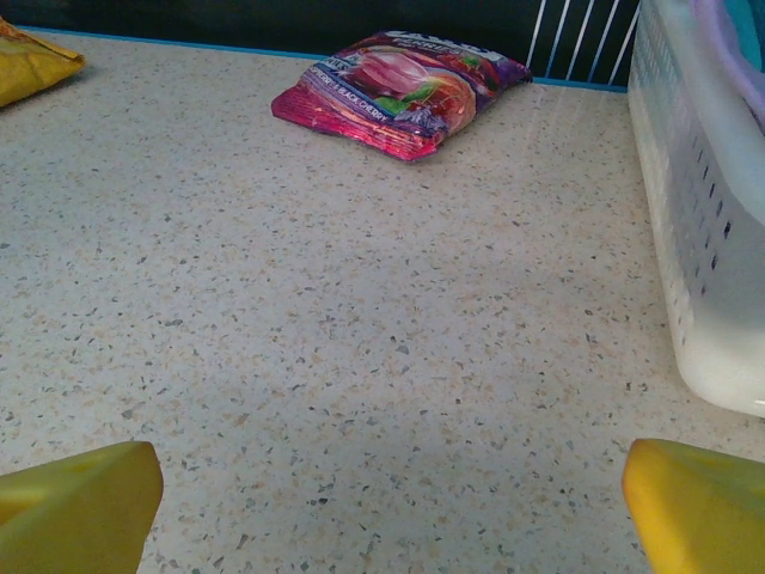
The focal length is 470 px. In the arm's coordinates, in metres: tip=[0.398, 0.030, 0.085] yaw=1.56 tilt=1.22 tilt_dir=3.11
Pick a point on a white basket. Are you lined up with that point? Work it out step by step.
White basket: at (705, 264)
Going straight down, the gripper lands at: (378, 563)
Offset right in the picture ≈ 0.110 m
Offset up in the picture ≈ 0.078 m
Picture right, in the arm's axes = (cos(yaw), sin(yaw)) = (cos(1.56), sin(1.56)) = (0.011, 1.000)
Picture up, in the arm's axes = (-sin(yaw), cos(yaw)) = (-1.000, 0.011)
Move = offset right × picture right + offset up × picture up = 0.110 × (0.011, 1.000) + 0.078 × (-1.000, 0.011) = (-0.077, 0.111) m
Goal = tip + move = (0.398, 0.030) + (-0.077, 0.111) = (0.321, 0.141) m
Distance to move = √((-0.077)² + 0.111²) = 0.135 m
Lined up (within 0.02 m)? 0.135 ≥ 0.02, so no
